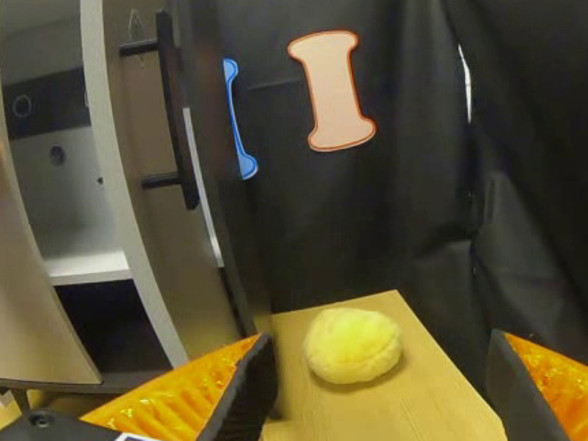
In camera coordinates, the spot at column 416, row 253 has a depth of 1160 millimetres.
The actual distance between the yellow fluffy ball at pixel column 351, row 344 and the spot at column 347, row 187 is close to 506 millimetres.
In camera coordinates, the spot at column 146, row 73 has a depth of 314 millimetres.
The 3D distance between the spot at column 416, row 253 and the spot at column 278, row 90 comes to 603 millimetres.
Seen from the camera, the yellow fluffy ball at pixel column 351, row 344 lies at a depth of 729 millimetres.
